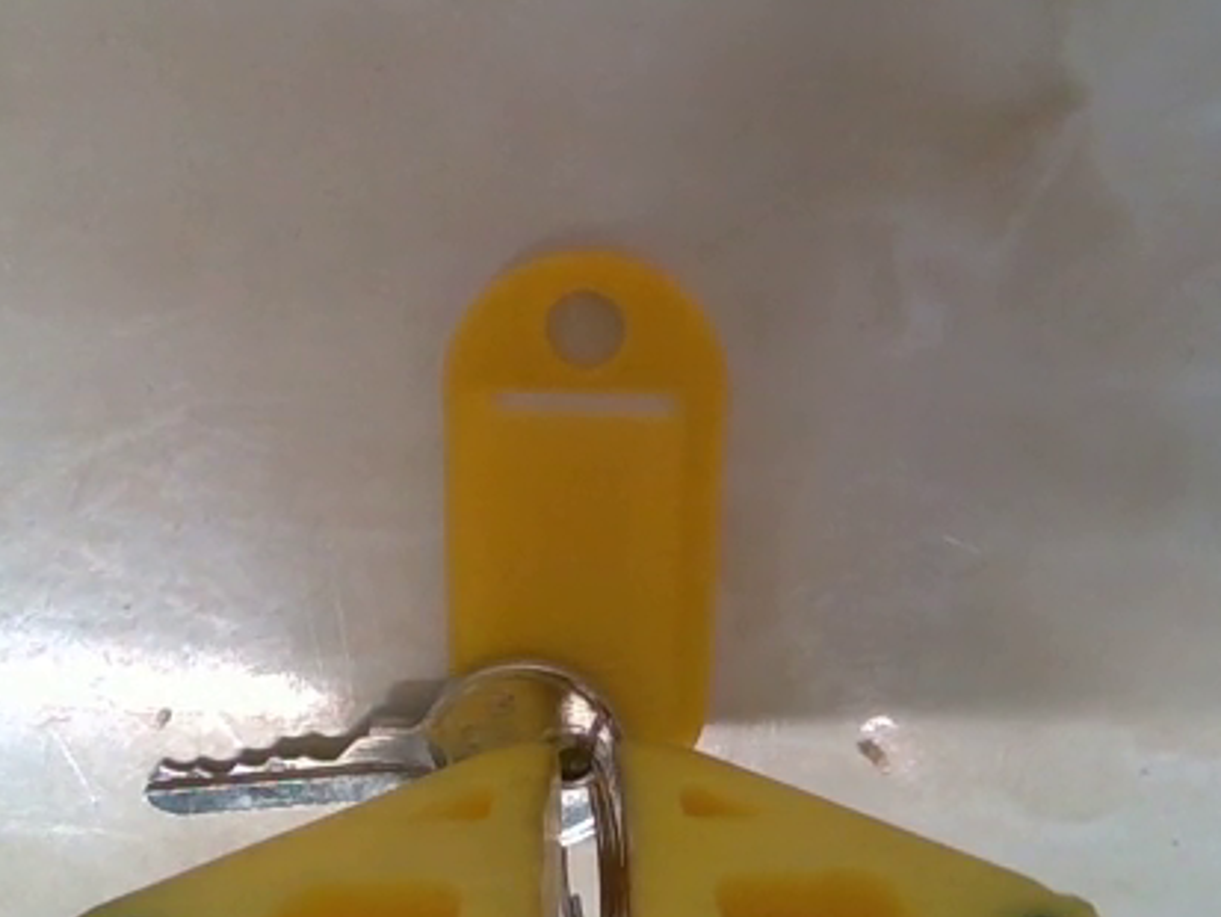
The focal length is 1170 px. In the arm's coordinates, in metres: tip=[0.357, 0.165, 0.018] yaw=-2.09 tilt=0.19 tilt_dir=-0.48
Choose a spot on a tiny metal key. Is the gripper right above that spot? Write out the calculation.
Tiny metal key: at (276, 764)
Going straight down, the gripper lands at: (593, 750)
Gap right in the picture ~ -0.029 m
Gap up in the picture ~ -0.002 m
Picture right, in the arm's axes = (cos(yaw), sin(yaw)) = (cos(-2.09), sin(-2.09)) = (-0.496, -0.868)
Picture up, in the arm's axes = (-sin(yaw), cos(yaw)) = (0.868, -0.496)
Move = gap right * picture right + gap up * picture up = -0.029 * (-0.496, -0.868) + (-0.002) * (0.868, -0.496) = (0.013, 0.026) m
Target = tip + move = (0.357, 0.165) + (0.013, 0.026) = (0.370, 0.191) m
Length of the move = sqrt(0.013**2 + 0.026**2) = 0.029 m
Lined up (within 0.02 m)? 0.029 >= 0.02, so no
